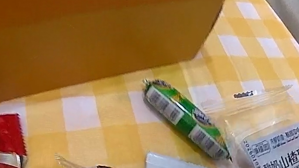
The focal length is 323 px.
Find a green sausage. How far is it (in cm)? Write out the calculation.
Pixel: (185, 123)
Opposite edges: (177, 131), (198, 108)
Span in pixels = √((198 - 177)² + (131 - 108)²) = 31 px
Physical span ≈ 2.5 cm
Distance = focal length × physical span / span in pixels = 323 × 2.5 / 31 = 26.0 cm
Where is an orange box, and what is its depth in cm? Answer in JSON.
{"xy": [29, 31], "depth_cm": 19.8}
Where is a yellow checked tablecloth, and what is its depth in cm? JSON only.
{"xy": [98, 108], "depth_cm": 26.0}
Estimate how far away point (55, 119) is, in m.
0.249
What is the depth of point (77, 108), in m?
0.257
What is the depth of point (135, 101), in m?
0.269
